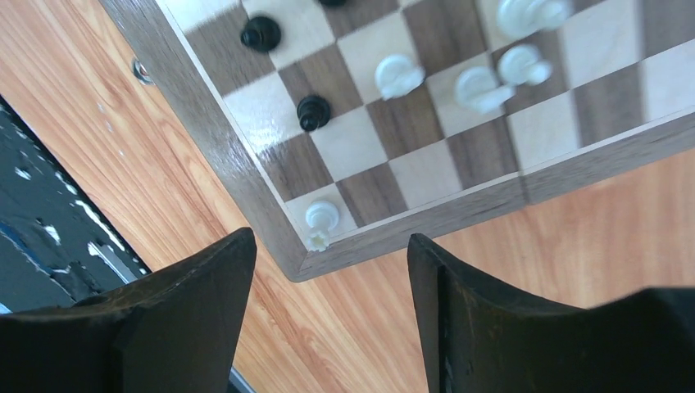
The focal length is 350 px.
Between the surface at (x=124, y=193) and the surface at (x=225, y=133), the one that lies farther from the camera is the surface at (x=124, y=193).
The depth of the surface at (x=288, y=274) minus the depth of the surface at (x=479, y=322) comes out to 5.6 inches.
The camera sees the surface at (x=511, y=132) at a depth of 6.6 inches.
Of the surface at (x=153, y=286) and the surface at (x=636, y=72), the one farther from the camera is the surface at (x=636, y=72).
The direct distance between the surface at (x=124, y=193) and the surface at (x=636, y=72) works out to 11.0 inches.
